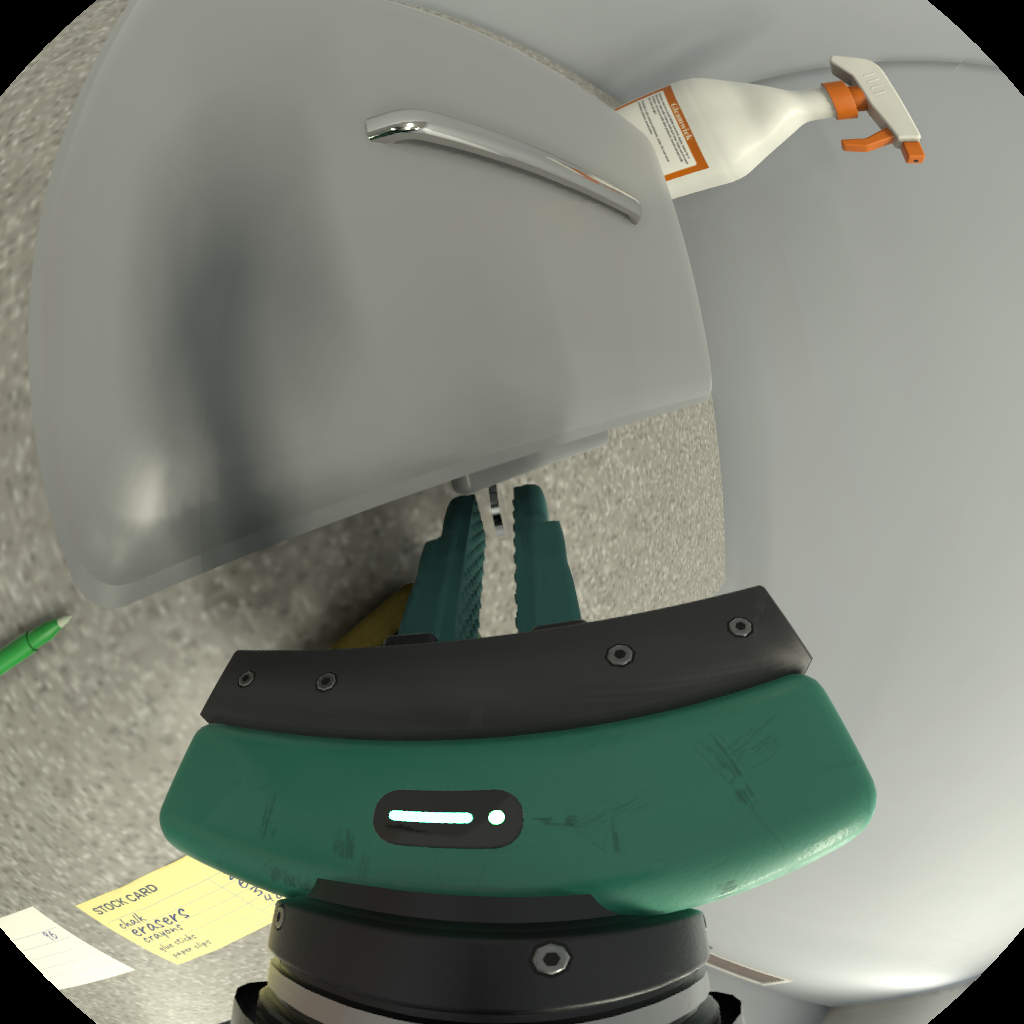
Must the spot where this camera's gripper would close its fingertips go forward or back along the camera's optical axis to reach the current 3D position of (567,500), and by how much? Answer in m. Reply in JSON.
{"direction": "forward", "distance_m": 0.078}

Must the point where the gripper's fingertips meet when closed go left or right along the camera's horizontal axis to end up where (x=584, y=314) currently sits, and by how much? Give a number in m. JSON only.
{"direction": "right", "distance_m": 0.025}

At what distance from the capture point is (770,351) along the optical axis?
1.194 feet

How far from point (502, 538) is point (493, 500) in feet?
0.052

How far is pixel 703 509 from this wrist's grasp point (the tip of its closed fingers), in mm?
314

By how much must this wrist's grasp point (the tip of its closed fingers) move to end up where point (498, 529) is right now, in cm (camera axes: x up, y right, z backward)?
(-0.6, 0.0, 1.0)

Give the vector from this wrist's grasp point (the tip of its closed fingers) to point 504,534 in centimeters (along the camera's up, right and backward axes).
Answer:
(-0.8, 0.2, 0.9)

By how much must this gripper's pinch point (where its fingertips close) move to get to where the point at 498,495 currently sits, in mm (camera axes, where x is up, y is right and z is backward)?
(6, 0, 9)

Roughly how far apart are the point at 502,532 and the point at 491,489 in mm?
16

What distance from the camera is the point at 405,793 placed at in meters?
0.041

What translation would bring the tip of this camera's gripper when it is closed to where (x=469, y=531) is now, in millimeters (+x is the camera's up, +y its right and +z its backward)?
(-6, -9, 27)

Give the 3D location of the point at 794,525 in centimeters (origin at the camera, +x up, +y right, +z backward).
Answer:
(-1.7, 36.3, -42.2)

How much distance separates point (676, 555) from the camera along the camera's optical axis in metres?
0.346

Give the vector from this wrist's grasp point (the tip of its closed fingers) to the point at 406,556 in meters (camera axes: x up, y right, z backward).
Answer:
(-0.018, -0.039, -0.009)

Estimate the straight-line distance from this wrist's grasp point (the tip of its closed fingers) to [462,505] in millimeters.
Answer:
18

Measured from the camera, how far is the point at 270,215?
0.149ft

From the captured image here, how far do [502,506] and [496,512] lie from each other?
0.013 meters

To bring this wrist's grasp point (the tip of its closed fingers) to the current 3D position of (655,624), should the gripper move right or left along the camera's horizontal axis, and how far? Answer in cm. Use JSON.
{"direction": "right", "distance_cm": 2.9}

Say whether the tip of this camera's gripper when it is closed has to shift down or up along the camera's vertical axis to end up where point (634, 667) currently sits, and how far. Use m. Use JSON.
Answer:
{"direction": "down", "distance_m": 0.023}

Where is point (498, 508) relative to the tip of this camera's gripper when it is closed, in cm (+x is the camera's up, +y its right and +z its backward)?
(0.1, 0.0, 1.3)
